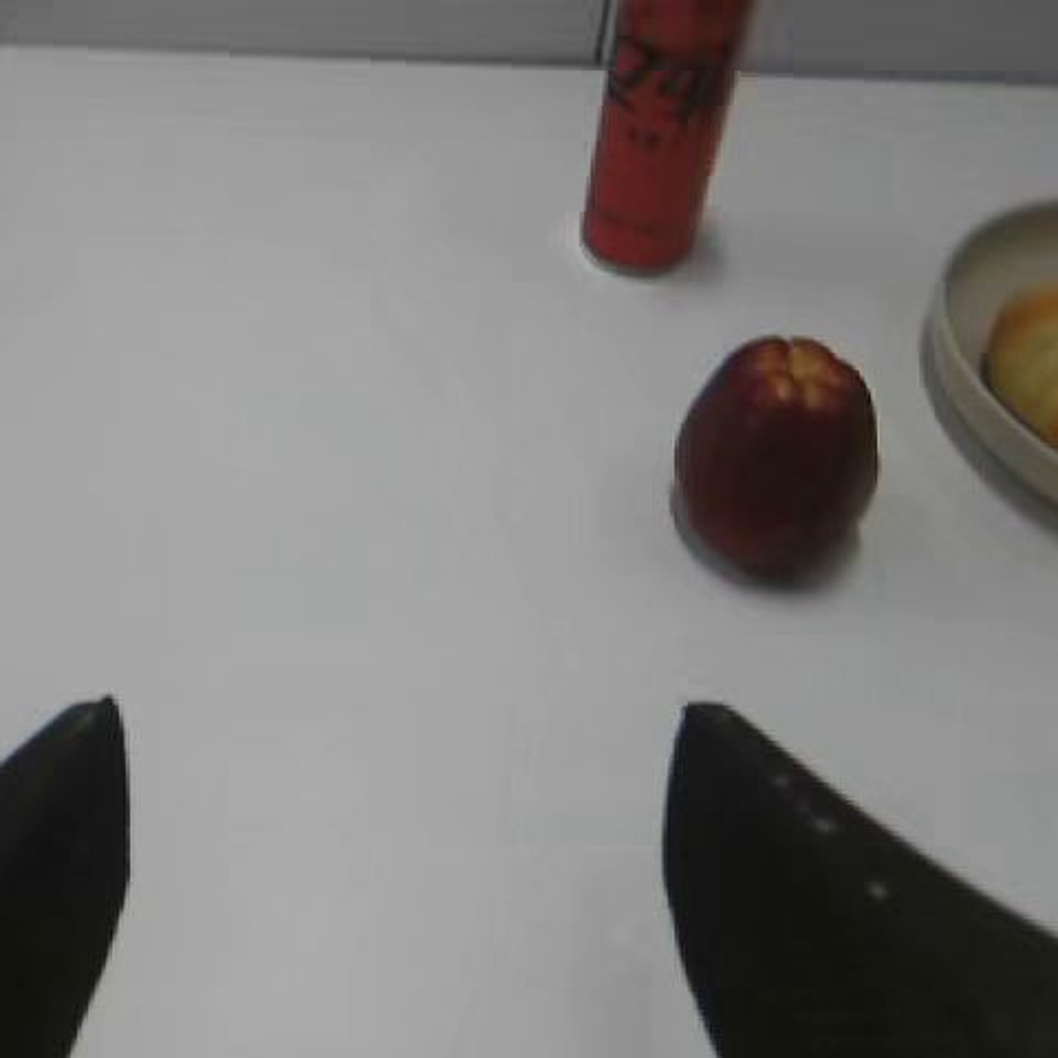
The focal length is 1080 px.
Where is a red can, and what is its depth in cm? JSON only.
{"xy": [662, 133], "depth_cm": 47.8}
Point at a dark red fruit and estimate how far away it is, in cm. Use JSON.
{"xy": [776, 457], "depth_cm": 39.0}
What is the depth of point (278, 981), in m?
0.332
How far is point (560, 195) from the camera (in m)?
0.581
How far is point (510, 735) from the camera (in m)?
0.384
